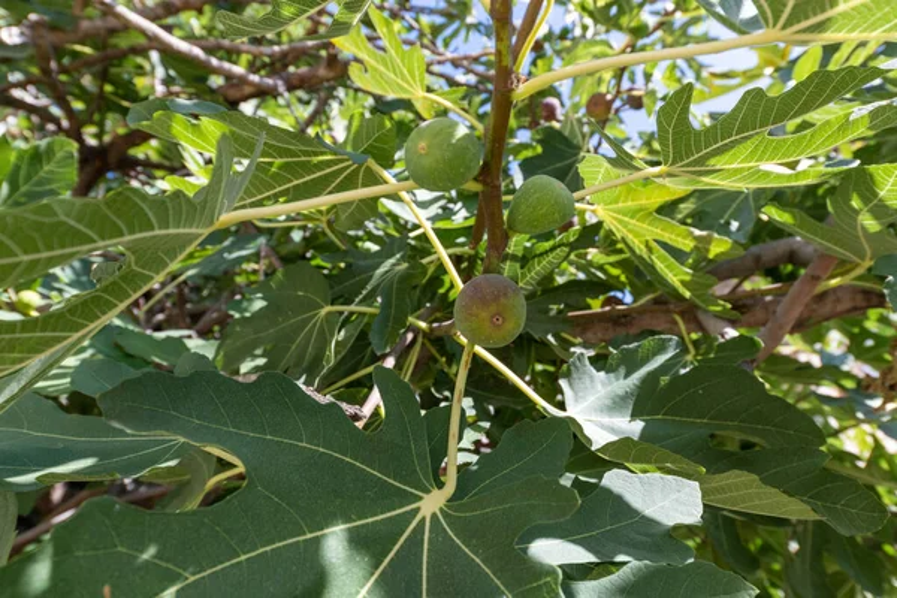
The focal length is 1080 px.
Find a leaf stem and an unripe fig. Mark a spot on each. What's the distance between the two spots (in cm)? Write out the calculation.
Leaf stem: pixel (645, 59), depth: about 52.3 cm
Unripe fig: pixel (443, 154), depth: about 52.9 cm
Difference in the image plane: about 10.8 cm
Depth difference = 52.9 - 52.3 = 0.6 cm
Total distance = sqrt(difference in the image plane^2 + depth difference^2) = sqrt(10.8^2 + 0.6^2) = 10.8 cm
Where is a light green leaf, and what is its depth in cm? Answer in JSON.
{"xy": [275, 159], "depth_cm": 59.7}
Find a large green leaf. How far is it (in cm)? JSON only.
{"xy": [704, 417], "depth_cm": 59.6}
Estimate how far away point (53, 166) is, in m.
0.67
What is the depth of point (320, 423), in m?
0.50
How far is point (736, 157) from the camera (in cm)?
57.3
